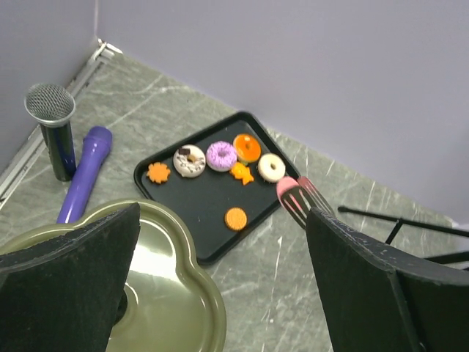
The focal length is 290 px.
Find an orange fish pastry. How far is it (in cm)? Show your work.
Position in the image: (242, 172)
Edges: (233, 166), (252, 181)
Size in pixels = √((252 − 233)² + (181 − 166)²) = 24 px
True size ≈ 5.6 cm
Depth = focal length × true size / size in pixels = 290 × 5.6 / 24 = 67.7 cm
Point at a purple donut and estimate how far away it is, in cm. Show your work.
Position in the image: (222, 157)
Edges: (206, 156), (237, 156)
Size in pixels = 237 − 206 = 31 px
True size ≈ 6.7 cm
Depth = focal length × true size / size in pixels = 290 × 6.7 / 31 = 62.7 cm
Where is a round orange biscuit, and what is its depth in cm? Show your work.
Position in the image: (235, 216)
Edges: (235, 207), (235, 230)
Size in pixels = 230 − 207 = 23 px
True size ≈ 4.8 cm
Depth = focal length × true size / size in pixels = 290 × 4.8 / 23 = 60.5 cm
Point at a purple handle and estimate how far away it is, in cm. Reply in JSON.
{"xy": [98, 139], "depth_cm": 51.7}
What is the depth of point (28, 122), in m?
0.51
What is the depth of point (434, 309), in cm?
5.5
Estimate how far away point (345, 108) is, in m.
0.66
